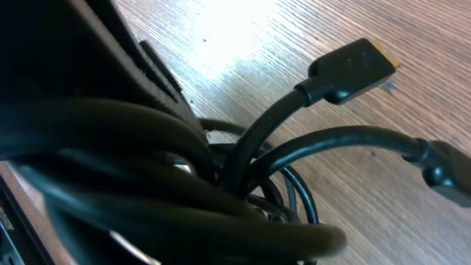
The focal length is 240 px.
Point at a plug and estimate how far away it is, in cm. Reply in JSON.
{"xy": [354, 68], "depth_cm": 9.6}
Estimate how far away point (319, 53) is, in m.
0.188
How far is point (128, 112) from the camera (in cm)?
5.1
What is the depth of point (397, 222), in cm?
16.5
